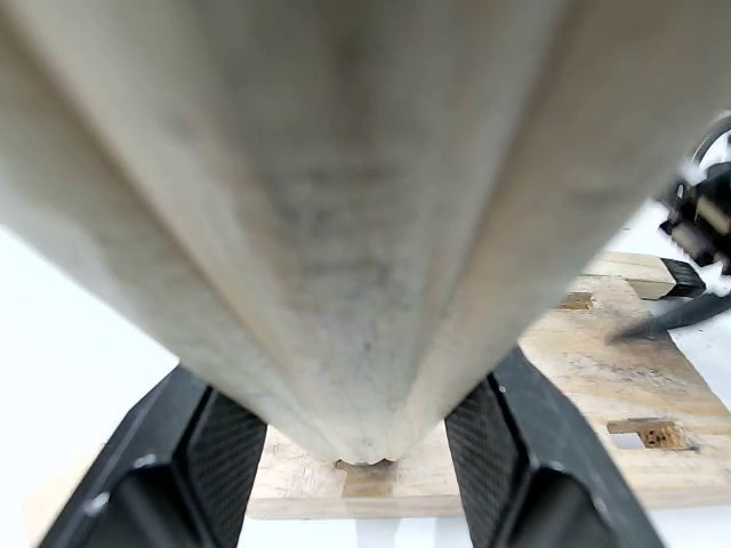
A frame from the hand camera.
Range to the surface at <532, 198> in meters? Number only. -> 0.037
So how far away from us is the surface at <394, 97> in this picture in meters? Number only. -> 0.031
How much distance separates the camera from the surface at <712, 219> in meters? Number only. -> 0.177
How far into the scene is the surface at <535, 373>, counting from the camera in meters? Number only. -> 0.064
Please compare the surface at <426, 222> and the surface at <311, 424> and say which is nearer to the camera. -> surface at <426, 222>
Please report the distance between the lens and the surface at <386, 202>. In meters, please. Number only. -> 0.036
